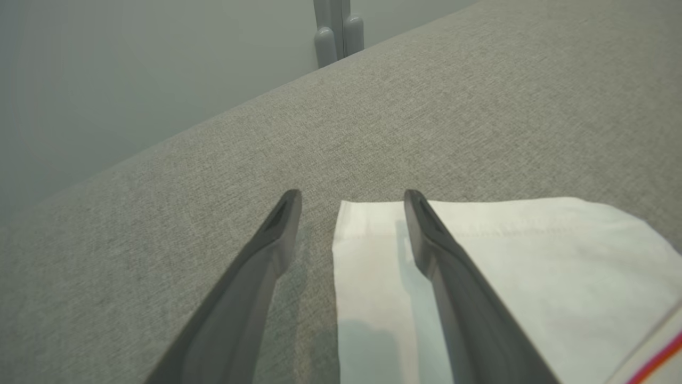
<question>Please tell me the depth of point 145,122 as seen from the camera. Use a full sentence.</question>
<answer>The distance from the camera to point 145,122 is 40.5 cm.</answer>
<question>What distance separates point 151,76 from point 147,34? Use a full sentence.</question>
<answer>A string stretched from point 151,76 to point 147,34 would measure 5.8 cm.</answer>
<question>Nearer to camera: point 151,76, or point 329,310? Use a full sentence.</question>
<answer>Between point 151,76 and point 329,310, the one more in the foreground is point 329,310.</answer>
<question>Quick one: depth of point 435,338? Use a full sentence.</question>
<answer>The depth of point 435,338 is 10.5 cm.</answer>
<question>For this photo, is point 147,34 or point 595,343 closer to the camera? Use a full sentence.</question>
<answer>In the depth comparison of point 147,34 and point 595,343, the closer one is point 595,343.</answer>
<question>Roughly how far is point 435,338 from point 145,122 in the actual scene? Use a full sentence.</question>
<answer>In the real scene, point 435,338 and point 145,122 are separated by 48.6 cm, point to point.</answer>
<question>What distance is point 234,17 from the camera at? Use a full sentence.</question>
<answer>The range from the camera to point 234,17 is 36.9 cm.</answer>
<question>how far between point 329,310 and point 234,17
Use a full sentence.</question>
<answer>From point 329,310 to point 234,17 it is 41.7 cm.</answer>
